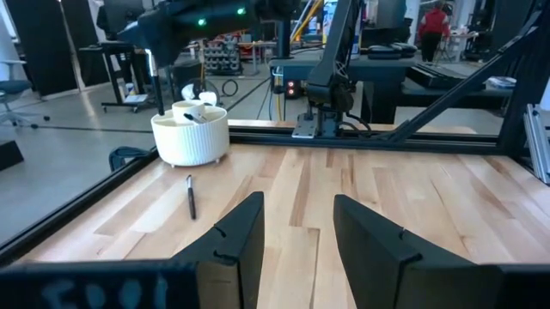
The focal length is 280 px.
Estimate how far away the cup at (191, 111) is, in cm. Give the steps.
Actual size ≈ 5.9 cm
Opposite edges: (172, 114), (204, 109)
Apparent size = √((204 - 172)² + (114 - 109)²) = 32 px
Distance from the camera = focal length × actual size / apparent size = 280 × 5.9 / 32 = 51.6 cm
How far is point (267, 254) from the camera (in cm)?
33.7
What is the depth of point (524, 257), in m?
0.32
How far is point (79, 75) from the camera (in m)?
4.67
